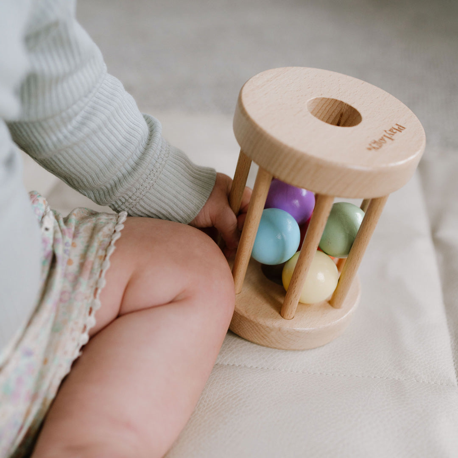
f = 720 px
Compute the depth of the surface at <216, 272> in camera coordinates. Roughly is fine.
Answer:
about 41 cm
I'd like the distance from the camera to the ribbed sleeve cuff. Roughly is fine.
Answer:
about 44 cm
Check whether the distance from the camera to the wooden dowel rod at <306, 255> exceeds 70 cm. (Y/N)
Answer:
N
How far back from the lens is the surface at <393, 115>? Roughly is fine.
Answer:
about 41 cm
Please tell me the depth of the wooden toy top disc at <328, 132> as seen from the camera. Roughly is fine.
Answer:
about 38 cm
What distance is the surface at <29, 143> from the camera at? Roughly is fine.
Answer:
about 40 cm
